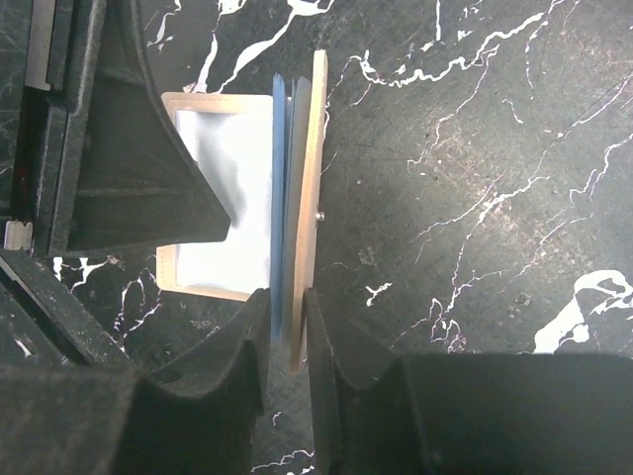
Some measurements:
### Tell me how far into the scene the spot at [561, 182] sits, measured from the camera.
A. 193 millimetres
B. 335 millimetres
A

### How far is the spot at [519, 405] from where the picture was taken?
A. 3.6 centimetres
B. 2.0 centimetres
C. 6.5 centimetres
A

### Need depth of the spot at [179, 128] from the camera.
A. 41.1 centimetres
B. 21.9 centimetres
B

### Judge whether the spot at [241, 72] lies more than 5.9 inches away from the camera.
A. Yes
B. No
A

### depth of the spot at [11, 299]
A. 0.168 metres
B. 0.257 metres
B

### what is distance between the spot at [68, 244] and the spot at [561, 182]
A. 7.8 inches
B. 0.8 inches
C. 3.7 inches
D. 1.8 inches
A

